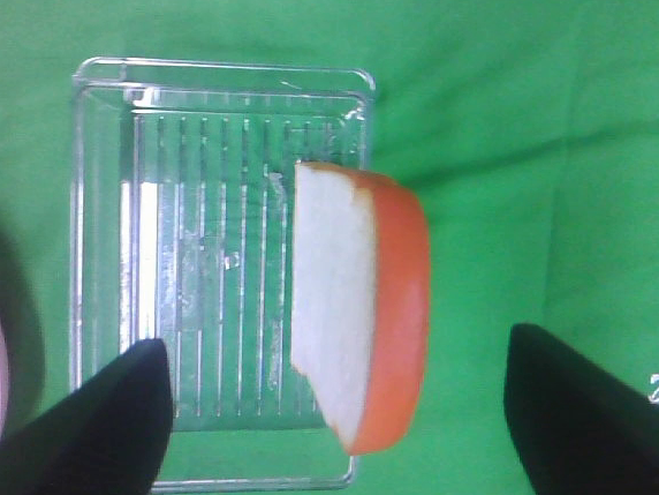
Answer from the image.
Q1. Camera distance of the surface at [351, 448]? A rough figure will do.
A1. 20 centimeters from the camera.

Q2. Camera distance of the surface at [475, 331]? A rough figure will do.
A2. 33 centimeters from the camera.

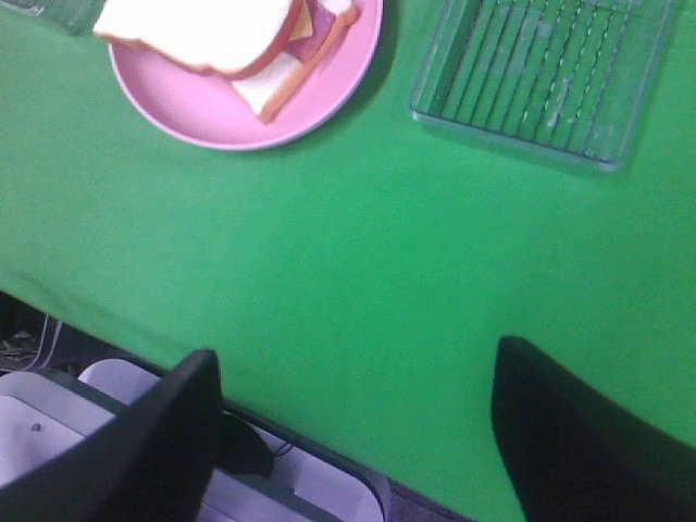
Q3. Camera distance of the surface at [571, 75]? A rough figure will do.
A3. 37 centimeters from the camera.

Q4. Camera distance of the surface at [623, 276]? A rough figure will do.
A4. 35 centimeters from the camera.

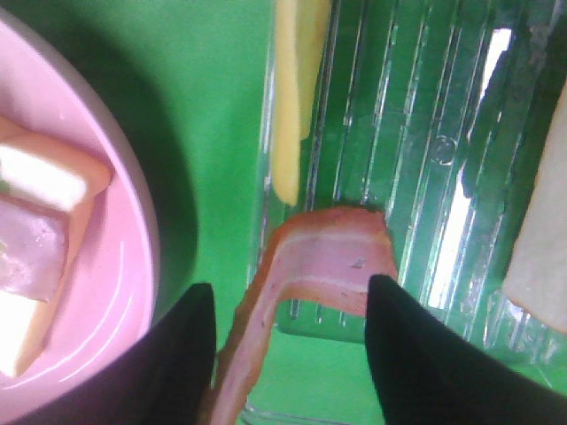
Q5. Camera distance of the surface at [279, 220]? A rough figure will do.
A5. 19 centimeters from the camera.

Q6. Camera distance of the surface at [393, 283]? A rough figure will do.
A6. 11 centimeters from the camera.

